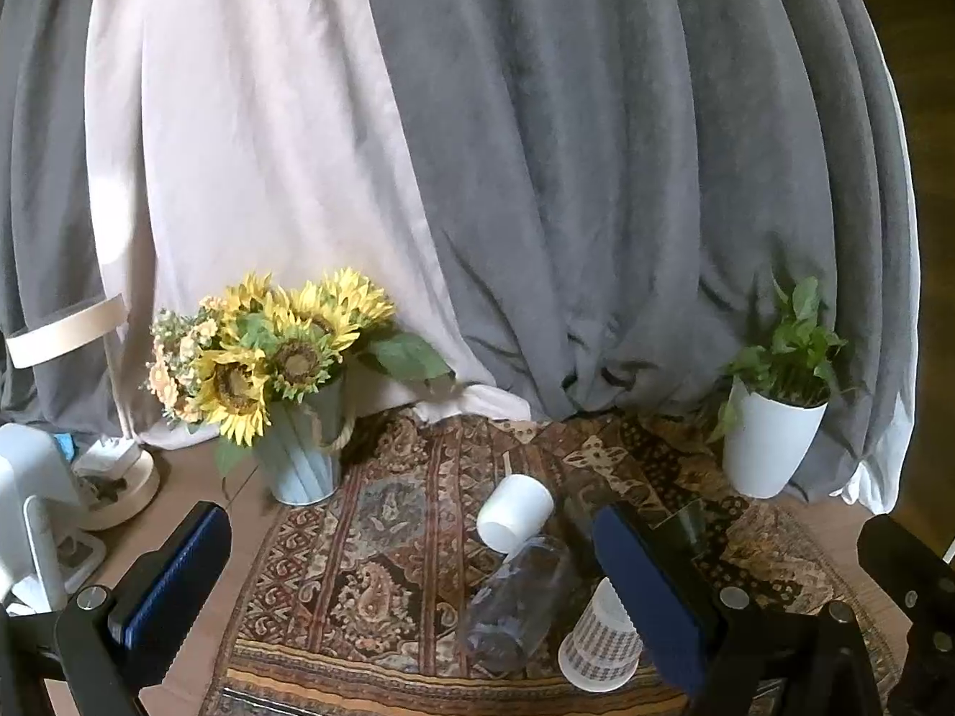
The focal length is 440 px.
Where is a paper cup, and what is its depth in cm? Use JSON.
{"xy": [519, 508], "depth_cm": 43.0}
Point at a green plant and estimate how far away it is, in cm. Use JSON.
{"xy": [791, 368], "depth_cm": 38.7}
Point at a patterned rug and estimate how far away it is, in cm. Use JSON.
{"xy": [343, 709], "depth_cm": 28.6}
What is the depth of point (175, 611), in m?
0.075
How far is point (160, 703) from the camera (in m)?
0.270
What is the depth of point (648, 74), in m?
0.346
